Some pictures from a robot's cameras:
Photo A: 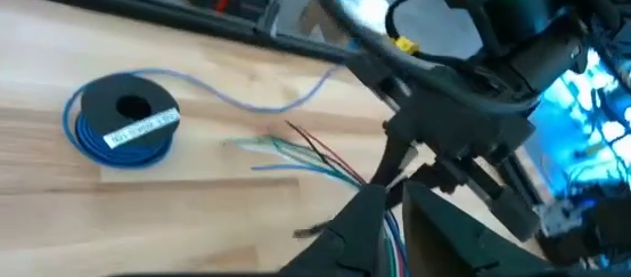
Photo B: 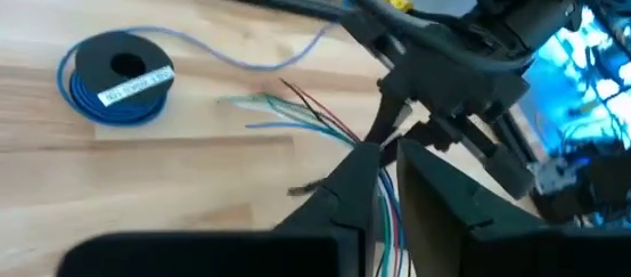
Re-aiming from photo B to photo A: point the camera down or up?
Up
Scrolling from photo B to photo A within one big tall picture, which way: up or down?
Up
